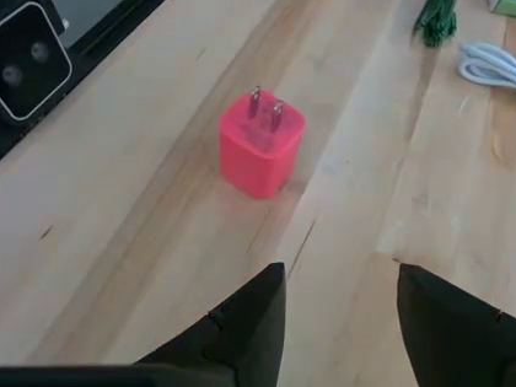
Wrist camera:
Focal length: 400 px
Q: From fingertips to the pink block, what's the distance? Use centimeters. Just the number.
A: 9.1
